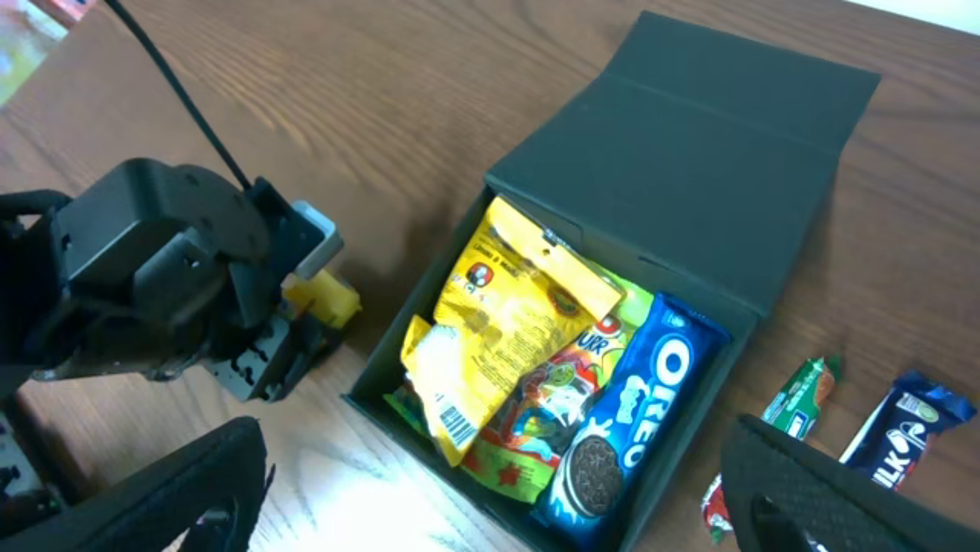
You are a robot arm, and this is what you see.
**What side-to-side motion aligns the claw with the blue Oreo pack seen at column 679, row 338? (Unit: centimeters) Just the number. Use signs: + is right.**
+12.4

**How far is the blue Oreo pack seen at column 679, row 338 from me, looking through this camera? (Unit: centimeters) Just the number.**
32.1

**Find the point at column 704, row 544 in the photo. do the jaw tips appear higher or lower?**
Higher.

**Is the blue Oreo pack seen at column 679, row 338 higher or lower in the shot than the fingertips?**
Higher.

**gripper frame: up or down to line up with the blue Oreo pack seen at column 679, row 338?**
down

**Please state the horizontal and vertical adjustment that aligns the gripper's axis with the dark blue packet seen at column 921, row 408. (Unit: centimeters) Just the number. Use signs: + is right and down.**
(+25.7, +12.2)

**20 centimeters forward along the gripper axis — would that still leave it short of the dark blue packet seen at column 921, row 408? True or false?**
False.

